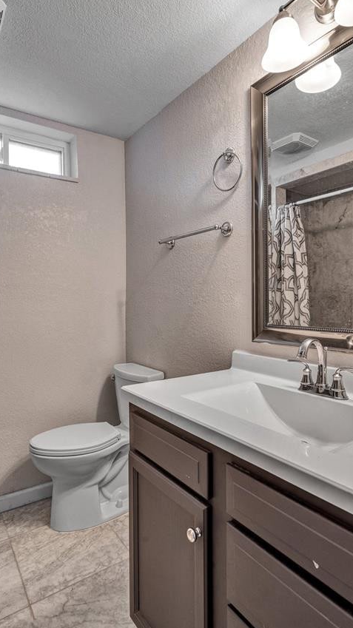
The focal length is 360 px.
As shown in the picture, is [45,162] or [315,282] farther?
[45,162]

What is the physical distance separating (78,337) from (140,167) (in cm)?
114

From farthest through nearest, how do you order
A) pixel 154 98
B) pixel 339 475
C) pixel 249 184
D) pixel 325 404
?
pixel 154 98 → pixel 249 184 → pixel 325 404 → pixel 339 475

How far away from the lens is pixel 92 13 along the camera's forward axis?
4.37 ft

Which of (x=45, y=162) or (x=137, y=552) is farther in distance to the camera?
(x=45, y=162)

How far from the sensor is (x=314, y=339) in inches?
42.2

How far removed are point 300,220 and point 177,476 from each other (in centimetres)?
93

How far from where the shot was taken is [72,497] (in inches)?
71.8

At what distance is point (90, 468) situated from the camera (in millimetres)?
1771

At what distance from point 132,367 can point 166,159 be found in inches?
48.8

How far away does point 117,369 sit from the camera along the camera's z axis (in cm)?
221

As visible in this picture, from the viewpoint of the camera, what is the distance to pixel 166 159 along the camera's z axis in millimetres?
1982

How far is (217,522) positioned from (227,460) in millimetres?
159

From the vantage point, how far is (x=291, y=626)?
0.66m

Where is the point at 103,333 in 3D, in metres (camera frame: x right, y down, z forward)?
(-0.48, 0.13, 2.36)

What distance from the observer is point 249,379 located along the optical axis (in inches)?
52.0

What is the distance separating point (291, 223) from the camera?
1.30m

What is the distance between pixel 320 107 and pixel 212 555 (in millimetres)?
1363

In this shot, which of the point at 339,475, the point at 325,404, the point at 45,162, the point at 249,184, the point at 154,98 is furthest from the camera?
the point at 45,162

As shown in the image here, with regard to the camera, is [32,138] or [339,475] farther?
[32,138]

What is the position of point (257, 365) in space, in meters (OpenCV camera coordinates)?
(0.31, 0.20, 1.39)

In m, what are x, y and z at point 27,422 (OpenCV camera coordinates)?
(-0.87, 0.63, 2.08)

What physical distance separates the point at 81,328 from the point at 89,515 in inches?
40.6
